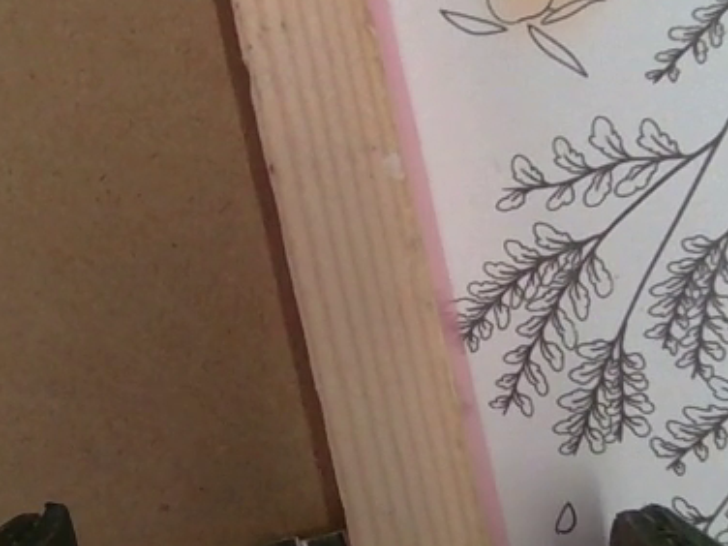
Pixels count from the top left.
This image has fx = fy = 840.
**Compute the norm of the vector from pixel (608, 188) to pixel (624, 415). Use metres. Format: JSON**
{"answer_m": 0.029}

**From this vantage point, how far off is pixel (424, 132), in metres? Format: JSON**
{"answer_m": 0.110}

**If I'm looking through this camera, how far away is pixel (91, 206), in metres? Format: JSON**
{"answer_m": 0.115}

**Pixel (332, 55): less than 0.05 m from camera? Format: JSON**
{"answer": false}

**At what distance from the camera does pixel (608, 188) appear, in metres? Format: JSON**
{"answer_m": 0.106}

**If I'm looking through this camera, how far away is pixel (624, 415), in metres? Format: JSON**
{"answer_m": 0.108}

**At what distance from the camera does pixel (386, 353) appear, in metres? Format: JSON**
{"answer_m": 0.097}

